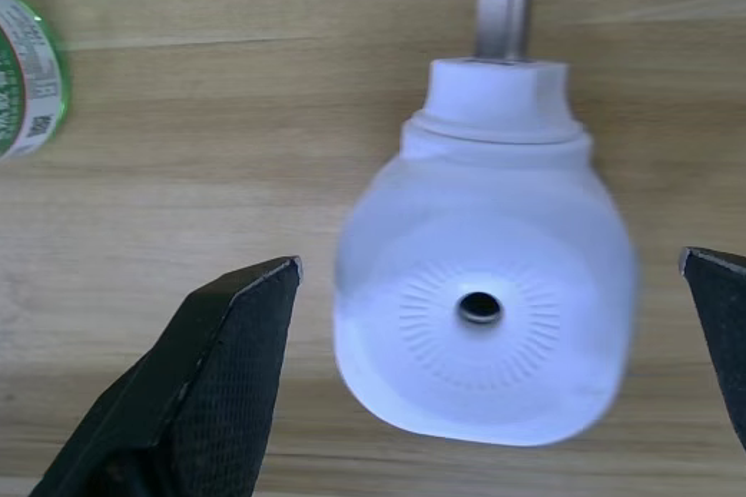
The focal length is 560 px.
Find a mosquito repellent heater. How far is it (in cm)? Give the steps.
Pixel: (488, 262)
Edge pixels: (365, 193), (622, 220)
Apparent size = √((622 − 365)² + (220 − 193)²) = 258 px
Physical size ≈ 4.6 cm
Distance = focal length × physical size / apparent size = 560 × 4.6 / 258 = 10.0 cm
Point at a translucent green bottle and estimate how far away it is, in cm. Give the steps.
Pixel: (26, 73)
Edge pixels: (27, 6), (27, 152)
Apparent size = 152 − 6 = 146 px
Physical size ≈ 3.4 cm
Distance = focal length × physical size / apparent size = 560 × 3.4 / 146 = 13.0 cm
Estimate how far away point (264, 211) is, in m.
0.14
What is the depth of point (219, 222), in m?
0.14
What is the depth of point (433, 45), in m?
0.12
